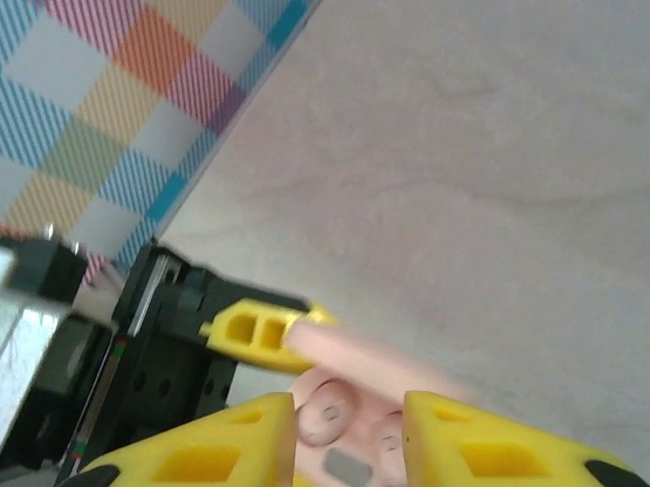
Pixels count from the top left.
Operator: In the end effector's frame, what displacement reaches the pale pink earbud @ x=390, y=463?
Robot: Right 0.5 inches, down 1.9 inches and forward 1.0 inches
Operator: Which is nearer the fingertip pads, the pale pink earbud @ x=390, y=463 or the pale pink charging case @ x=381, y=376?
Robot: The pale pink charging case
